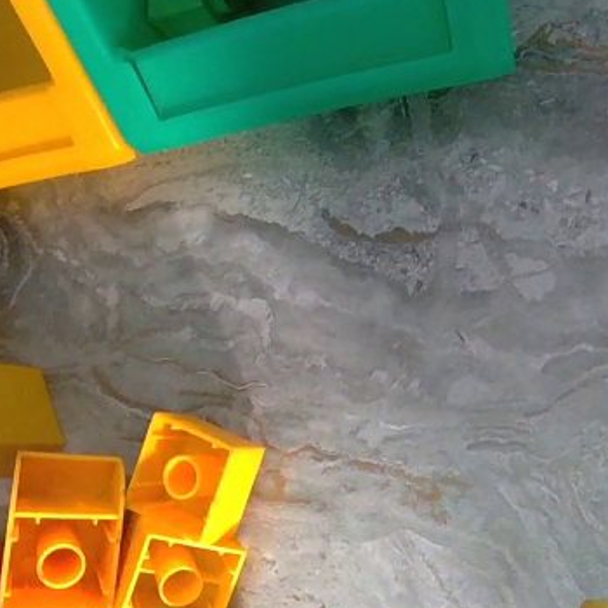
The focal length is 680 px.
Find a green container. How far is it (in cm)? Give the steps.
Position in the image: (421, 32)
Edge pixels: (80, 57), (513, 57)
Span in the image = 513 - 80 = 433 px
Actual span ≈ 12.2 cm
Depth = focal length · actual span / span in the image = 680 · 12.2 / 433 = 19.2 cm
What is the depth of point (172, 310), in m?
0.24
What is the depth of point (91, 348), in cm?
25.1
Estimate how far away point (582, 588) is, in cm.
18.7
